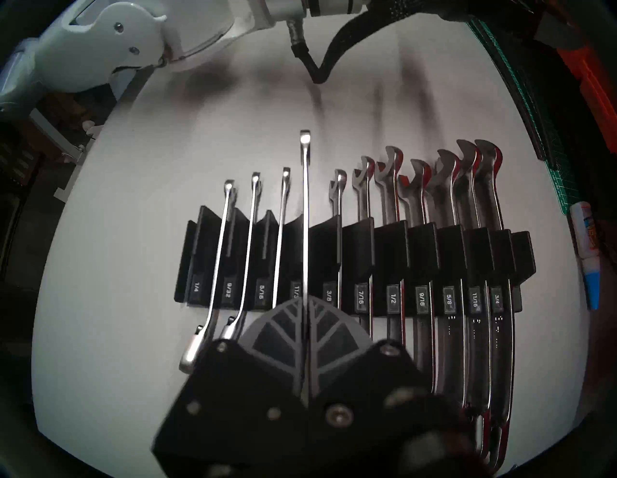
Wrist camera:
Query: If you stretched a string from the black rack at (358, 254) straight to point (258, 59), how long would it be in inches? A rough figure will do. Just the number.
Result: 9
